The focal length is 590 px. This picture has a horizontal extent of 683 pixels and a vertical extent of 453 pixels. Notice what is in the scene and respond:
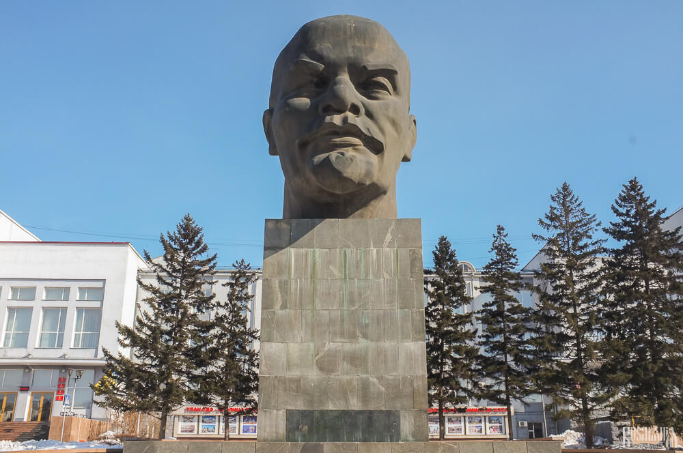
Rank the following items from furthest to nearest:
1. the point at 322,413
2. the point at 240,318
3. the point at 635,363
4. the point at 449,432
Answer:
the point at 449,432 → the point at 240,318 → the point at 635,363 → the point at 322,413

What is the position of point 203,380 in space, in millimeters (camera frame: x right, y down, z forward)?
(-6585, 7332, 28000)

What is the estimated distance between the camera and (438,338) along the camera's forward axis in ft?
91.1

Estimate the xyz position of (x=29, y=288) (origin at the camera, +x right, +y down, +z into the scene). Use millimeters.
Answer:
(-21901, 4342, 41312)

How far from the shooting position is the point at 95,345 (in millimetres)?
40375

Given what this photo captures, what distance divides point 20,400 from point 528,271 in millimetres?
37657

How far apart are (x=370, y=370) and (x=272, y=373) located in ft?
4.16

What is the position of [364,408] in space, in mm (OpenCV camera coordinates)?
(288, 2298, 7398)

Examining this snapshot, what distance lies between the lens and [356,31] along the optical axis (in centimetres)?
841

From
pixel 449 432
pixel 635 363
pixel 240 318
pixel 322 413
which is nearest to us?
pixel 322 413

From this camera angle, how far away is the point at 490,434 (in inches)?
1433

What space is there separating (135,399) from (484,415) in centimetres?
2135

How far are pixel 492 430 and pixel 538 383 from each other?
1234 centimetres

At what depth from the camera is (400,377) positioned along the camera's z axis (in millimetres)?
7547

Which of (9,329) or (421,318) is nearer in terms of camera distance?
(421,318)

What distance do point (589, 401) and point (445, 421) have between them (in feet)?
43.8

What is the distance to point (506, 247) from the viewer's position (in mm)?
29688

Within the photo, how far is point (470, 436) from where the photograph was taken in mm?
36156

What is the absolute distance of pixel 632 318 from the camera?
24.6 m

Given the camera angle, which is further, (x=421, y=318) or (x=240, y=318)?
(x=240, y=318)

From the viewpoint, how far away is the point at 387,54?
844 centimetres

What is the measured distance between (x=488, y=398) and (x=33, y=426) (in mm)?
24874

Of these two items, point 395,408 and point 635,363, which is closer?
point 395,408
